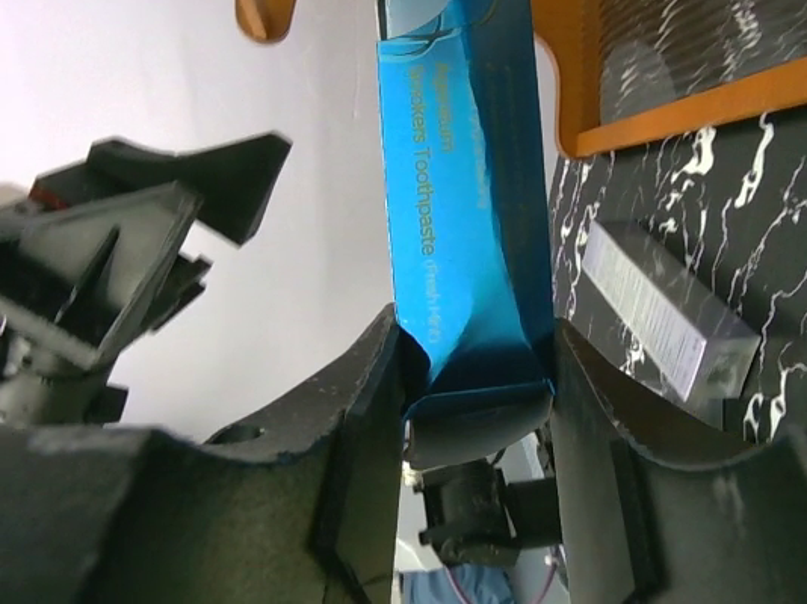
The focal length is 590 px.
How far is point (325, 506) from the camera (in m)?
0.064
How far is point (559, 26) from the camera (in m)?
0.524
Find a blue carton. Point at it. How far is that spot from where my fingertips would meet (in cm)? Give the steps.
Where the fingertips would meet: pixel (482, 325), depth ≈ 14.9 cm
Blue carton: pixel (458, 71), depth ≈ 13.2 cm
Ahead = object depth - fingertip depth = 13.2 - 14.9 = -1.7 cm
Right of the fingertips ≈ -0.5 cm
Down from the fingertips ≈ -5.9 cm
Total distance = √(ahead² + right² + down²) = √((-1.7)² + (-0.5)² + (-5.9)²) = 6.2 cm
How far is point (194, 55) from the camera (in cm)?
57.0
